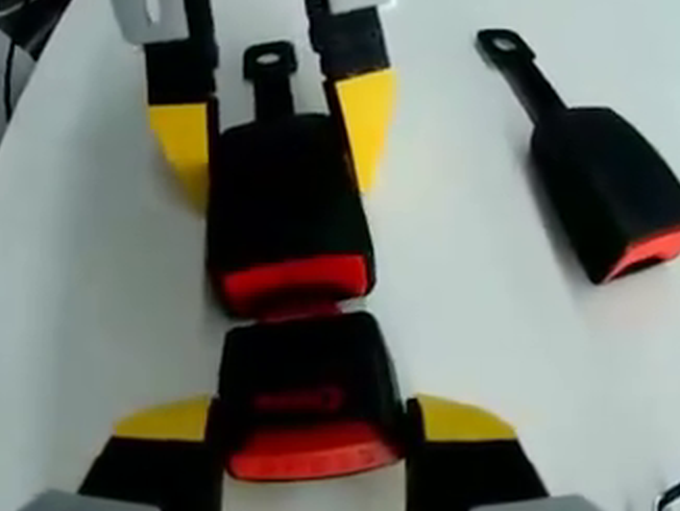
Which is further off, point x=84, y=105 or point x=466, y=3? -> point x=466, y=3
If I'm looking through this camera, how far away is point x=53, y=347 in m? Roughly is fine. Leave out the unit. -> 0.14
I'm trying to tell which is farther from the camera, point x=432, y=117 or point x=309, y=280. -> point x=432, y=117
point x=635, y=49 or point x=537, y=101 nearer to camera -> point x=537, y=101
how far away is point x=309, y=280 from point x=466, y=3
Use m. Roughly is fine. Leave out the unit. -> 0.22
